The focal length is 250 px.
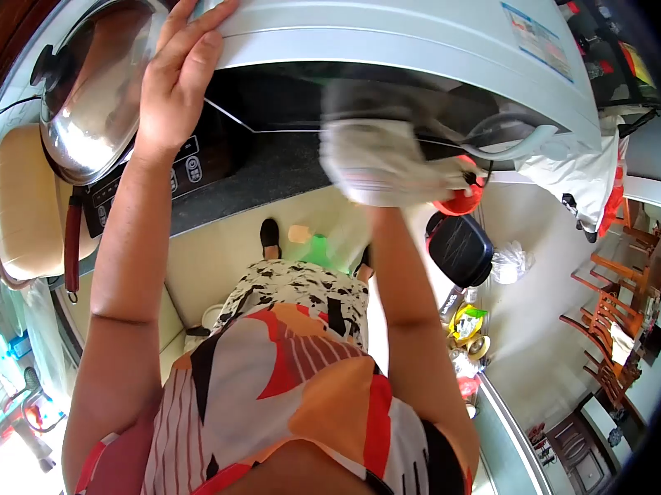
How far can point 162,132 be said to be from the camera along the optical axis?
143mm

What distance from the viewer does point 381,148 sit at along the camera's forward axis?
0.913 feet

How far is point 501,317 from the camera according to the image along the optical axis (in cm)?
128.5

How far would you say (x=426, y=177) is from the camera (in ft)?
1.207

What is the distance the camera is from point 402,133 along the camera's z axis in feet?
0.911

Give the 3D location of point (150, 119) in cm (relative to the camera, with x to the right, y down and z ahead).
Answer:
(-12.7, -9.5, 13.2)

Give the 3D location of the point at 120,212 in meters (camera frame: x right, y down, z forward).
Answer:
(-0.179, -0.031, 0.161)

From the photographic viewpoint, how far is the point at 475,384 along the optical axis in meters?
1.356

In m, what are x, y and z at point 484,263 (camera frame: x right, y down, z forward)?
(0.852, 0.086, 1.208)

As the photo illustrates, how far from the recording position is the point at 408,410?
19.4 cm

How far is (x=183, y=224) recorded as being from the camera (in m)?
0.419

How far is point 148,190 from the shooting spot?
163mm
